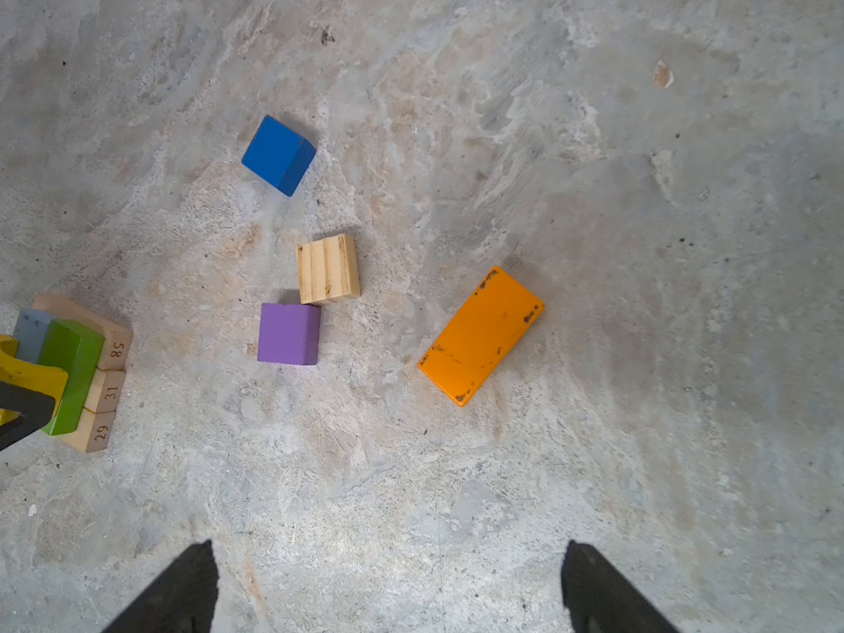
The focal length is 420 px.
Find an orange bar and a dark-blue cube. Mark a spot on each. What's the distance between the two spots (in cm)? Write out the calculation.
Orange bar: at (482, 336), depth: about 19.6 cm
Dark-blue cube: at (277, 154), depth: about 23.5 cm
Offset across the image: about 14.0 cm
Depth offset = 23.5 - 19.6 = 3.9 cm
Straight-line distance = sqrt(offset across the image^2 + depth offset^2) = sqrt(14.0^2 + 3.9^2) = 14.5 cm
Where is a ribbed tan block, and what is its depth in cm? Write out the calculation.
Position in the image: (328, 268)
Opposite edges: (324, 238), (330, 300)
Span in the image = sqrt((330 - 324)^2 + (300 - 238)^2) = 62 px
True span: about 3.1 cm
Depth = focal length * true span / span in the image = 420 * 3.1 / 62 = 21.0 cm
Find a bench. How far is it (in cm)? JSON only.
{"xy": [656, 509], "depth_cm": 18.2}
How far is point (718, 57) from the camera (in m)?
0.186
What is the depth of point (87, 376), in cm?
26.3
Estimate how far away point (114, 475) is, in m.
0.276
